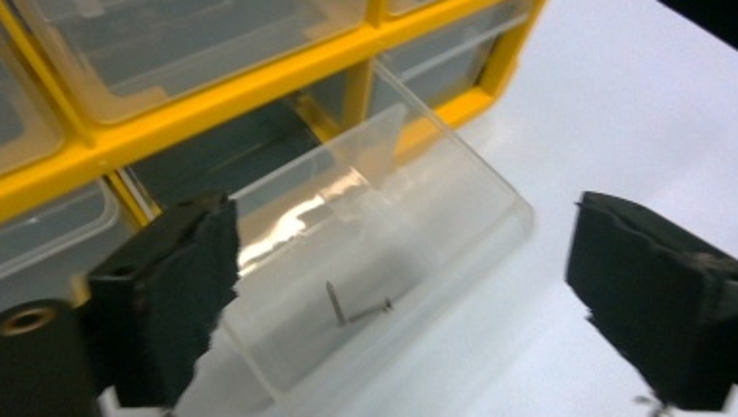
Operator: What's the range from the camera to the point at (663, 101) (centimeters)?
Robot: 36.9 centimeters
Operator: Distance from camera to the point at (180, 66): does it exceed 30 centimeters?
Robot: no
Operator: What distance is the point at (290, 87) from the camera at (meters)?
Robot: 0.172 meters
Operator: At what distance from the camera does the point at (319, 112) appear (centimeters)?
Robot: 26.3 centimeters
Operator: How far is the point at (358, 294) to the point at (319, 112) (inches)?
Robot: 4.5 inches
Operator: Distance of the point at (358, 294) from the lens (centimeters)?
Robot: 24.5 centimeters
